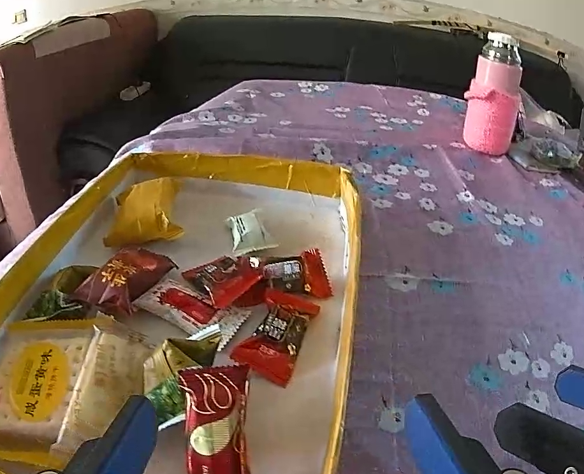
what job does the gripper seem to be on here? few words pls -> Probably picking or sorting packaged snacks
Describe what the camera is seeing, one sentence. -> A box with yellow edges holding assorted wrapped snacks sits on a purple flowered cloth, with a pink bottle further back and a dark sofa behind.
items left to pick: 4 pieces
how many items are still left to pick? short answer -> 4 pieces left
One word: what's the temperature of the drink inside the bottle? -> Unknown
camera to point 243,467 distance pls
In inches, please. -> approximately 5.9 inches
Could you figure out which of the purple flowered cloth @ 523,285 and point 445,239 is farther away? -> point 445,239
